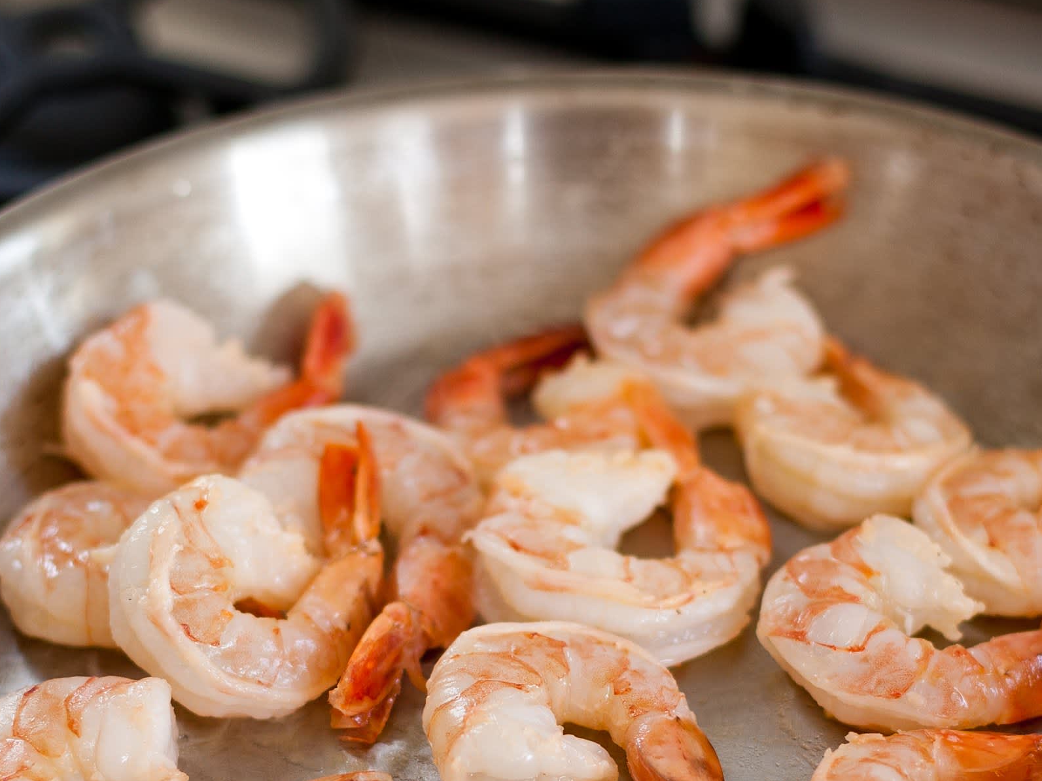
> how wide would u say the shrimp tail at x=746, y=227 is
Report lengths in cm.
Around 1.2 centimetres across.
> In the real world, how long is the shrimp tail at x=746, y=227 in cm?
4.8 centimetres end to end.
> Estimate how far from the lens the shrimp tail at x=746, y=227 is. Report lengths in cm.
Depth: 57.0 centimetres.
